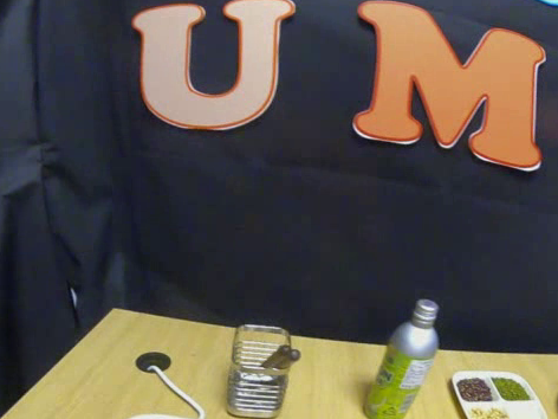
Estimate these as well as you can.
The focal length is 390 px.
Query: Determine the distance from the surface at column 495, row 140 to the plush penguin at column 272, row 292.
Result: not in view
Query: distance from camera to the surface at column 78, row 238?
Result: around 816 mm
Query: Give the 3D distance separating the surface at column 211, row 297 and the light wooden table at column 324, row 403.
Result: around 418 mm
